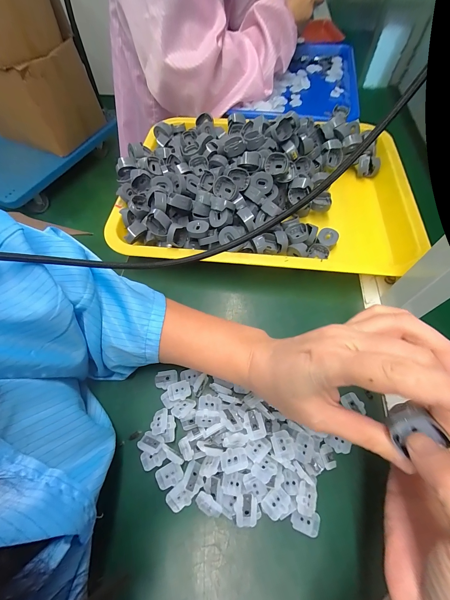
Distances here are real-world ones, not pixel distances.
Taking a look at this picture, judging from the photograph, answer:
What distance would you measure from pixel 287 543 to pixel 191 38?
0.63 m

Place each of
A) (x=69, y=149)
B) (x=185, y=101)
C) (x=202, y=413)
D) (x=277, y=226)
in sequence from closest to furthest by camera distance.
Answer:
(x=202, y=413) → (x=277, y=226) → (x=185, y=101) → (x=69, y=149)

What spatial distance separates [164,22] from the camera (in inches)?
14.26

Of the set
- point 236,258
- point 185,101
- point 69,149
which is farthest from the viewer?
point 69,149

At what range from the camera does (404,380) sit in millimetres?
112

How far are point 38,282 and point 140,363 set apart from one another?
4.16 inches

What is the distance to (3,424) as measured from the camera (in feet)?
0.52

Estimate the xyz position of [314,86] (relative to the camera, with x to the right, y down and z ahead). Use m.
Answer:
(0.188, -0.451, 0.534)

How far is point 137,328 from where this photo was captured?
0.21 meters

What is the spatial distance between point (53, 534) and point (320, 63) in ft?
2.83

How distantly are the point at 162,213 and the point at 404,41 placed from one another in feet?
7.91

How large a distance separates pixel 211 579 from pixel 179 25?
2.084 ft

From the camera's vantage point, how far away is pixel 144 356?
0.739ft

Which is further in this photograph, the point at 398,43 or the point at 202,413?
the point at 398,43

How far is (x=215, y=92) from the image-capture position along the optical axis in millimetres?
436

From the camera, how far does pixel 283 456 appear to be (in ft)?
0.66

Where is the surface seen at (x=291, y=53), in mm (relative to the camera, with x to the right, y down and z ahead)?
(125, -464, 477)

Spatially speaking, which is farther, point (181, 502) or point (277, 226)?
point (277, 226)

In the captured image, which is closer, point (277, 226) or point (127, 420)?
point (127, 420)

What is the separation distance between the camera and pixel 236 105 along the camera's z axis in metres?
0.45

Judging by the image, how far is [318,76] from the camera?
553 mm

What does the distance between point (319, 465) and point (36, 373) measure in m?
0.23

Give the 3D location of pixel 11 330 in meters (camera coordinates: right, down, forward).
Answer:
(-0.143, 0.020, 0.169)
